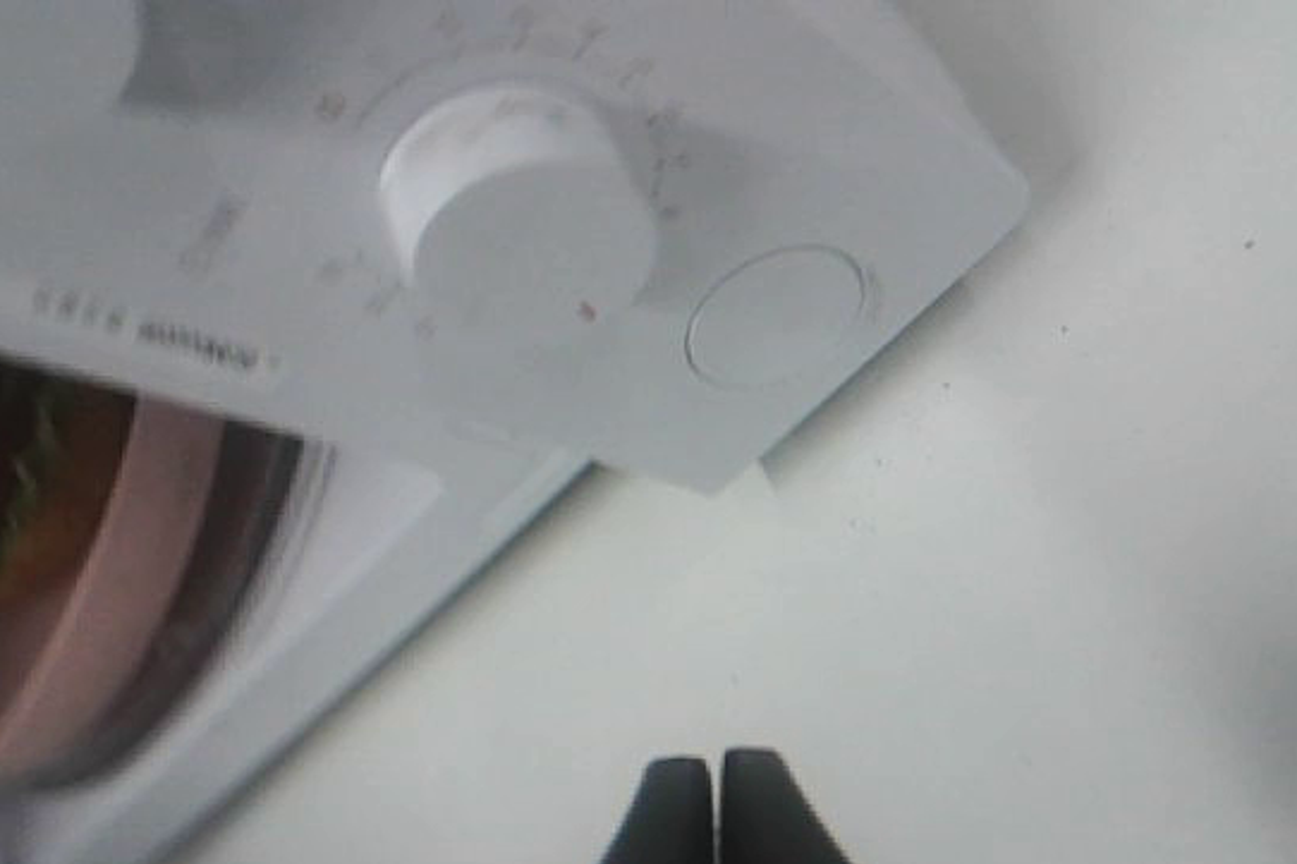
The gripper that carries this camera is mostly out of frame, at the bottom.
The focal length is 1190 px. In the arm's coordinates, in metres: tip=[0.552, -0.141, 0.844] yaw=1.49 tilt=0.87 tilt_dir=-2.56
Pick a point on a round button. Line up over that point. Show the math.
Round button: pixel (781, 319)
Going straight down, the gripper lands at: (1054, 860)
Gap right in the image: about -0.031 m
Gap up in the image: about 0.097 m
Image right, in the arm's axes = (cos(yaw), sin(yaw)) = (cos(1.49), sin(1.49)) = (0.081, 0.997)
Image up, in the arm's axes = (-sin(yaw), cos(yaw)) = (-0.997, 0.081)
Move = gap right * image right + gap up * image up = -0.031 * (0.081, 0.997) + 0.097 * (-0.997, 0.081) = (-0.099, -0.023) m
New position = tip + move = (0.552, -0.141) + (-0.099, -0.023) = (0.453, -0.164) m
Length of the move = sqrt((-0.099)^2 + (-0.023)^2) = 0.102 m
Lined up to begin with (within 0.02 m)? 0.102 >= 0.02, so no
